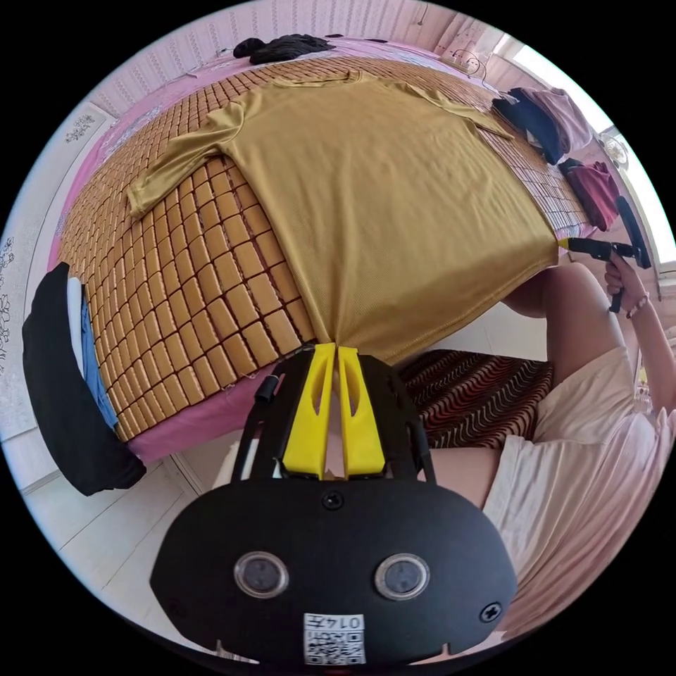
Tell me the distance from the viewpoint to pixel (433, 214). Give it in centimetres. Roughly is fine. Pixel (433, 214) sits about 19 centimetres away.
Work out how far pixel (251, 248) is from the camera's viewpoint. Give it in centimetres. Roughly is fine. The depth is 17 centimetres.
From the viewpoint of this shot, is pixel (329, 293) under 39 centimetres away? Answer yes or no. Yes
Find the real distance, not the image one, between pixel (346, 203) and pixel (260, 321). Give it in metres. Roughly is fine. Roughly 0.15 metres.
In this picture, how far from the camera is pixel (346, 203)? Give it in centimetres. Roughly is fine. Maybe 18 centimetres.
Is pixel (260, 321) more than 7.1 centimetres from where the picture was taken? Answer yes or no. Yes
